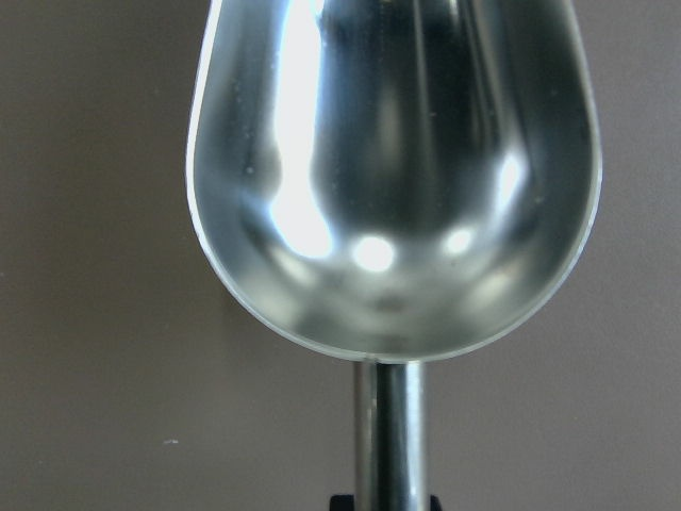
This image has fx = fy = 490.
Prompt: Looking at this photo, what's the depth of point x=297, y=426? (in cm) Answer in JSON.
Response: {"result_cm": 18.4}

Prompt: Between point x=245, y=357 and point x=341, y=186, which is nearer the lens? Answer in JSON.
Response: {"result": "point x=341, y=186"}

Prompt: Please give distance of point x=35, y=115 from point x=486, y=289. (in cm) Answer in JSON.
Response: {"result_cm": 16.6}

